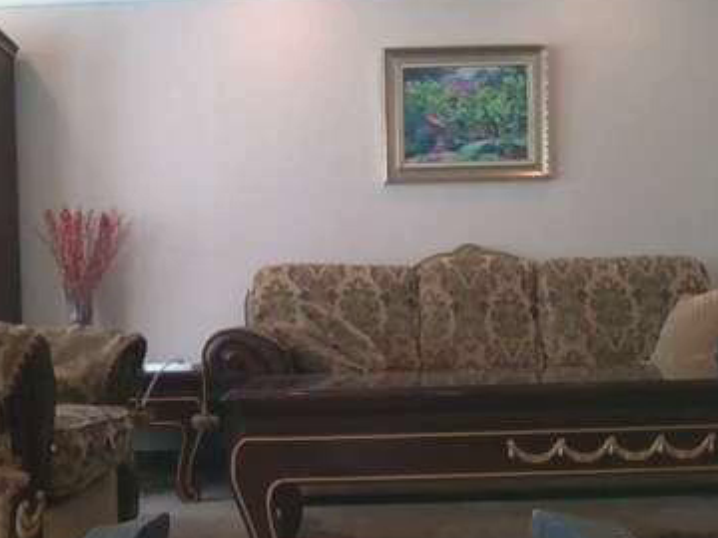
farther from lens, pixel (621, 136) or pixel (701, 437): pixel (621, 136)
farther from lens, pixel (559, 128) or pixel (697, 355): pixel (559, 128)
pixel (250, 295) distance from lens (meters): 3.5
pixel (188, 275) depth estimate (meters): 3.7
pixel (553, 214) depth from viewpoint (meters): 3.8
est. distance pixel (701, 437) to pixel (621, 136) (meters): 2.4
